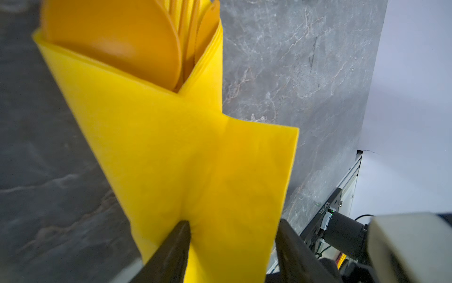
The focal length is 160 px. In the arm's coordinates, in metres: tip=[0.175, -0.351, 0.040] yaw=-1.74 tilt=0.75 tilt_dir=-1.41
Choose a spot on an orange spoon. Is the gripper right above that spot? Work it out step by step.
Orange spoon: at (124, 33)
Spot straight below the gripper: (227, 231)
Gap right in the picture ≈ -0.035 m
Gap up in the picture ≈ 0.094 m
Picture right, in the arm's axes = (cos(yaw), sin(yaw)) = (cos(-1.74), sin(-1.74)) = (-0.168, -0.986)
Picture up, in the arm's axes = (-sin(yaw), cos(yaw)) = (0.986, -0.168)
Move = gap right * picture right + gap up * picture up = -0.035 * (-0.168, -0.986) + 0.094 * (0.986, -0.168) = (0.099, 0.019) m
Target = tip + move = (0.175, -0.351) + (0.099, 0.019) = (0.274, -0.332) m
Length of the move = sqrt(0.099^2 + 0.019^2) = 0.101 m
Lined up (within 0.02 m)? 0.101 >= 0.02, so no
